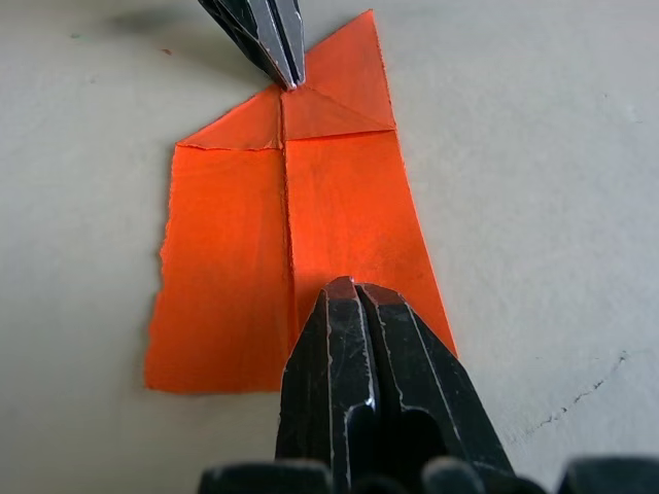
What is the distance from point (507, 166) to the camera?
0.135 m

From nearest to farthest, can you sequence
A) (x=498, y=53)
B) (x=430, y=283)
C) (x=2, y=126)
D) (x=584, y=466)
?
(x=584, y=466), (x=430, y=283), (x=2, y=126), (x=498, y=53)

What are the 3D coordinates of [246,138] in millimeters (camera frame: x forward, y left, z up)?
(136, 28, 36)

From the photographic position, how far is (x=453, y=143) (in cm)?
13.8

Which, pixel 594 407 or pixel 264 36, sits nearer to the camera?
pixel 594 407

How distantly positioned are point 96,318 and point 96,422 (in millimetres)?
26

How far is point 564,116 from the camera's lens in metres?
0.147

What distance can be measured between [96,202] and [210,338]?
59 millimetres

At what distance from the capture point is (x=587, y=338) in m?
0.109

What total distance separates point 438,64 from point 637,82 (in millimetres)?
80

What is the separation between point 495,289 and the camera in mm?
114

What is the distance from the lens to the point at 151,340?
10.3 centimetres

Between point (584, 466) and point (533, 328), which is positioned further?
point (533, 328)

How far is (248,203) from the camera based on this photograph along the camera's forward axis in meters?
0.124

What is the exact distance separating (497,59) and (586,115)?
4.0 centimetres

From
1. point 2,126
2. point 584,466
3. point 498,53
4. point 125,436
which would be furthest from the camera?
point 498,53

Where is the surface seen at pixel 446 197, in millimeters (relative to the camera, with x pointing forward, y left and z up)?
(128, -37, 15)

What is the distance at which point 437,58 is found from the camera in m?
0.157

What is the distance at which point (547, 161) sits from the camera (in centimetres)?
13.7

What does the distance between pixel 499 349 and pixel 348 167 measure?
0.231 feet

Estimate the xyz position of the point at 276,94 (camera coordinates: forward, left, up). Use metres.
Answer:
(0.146, 0.019, 0.055)

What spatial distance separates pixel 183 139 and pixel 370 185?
6.4cm

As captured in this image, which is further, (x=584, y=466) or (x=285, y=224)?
(x=285, y=224)
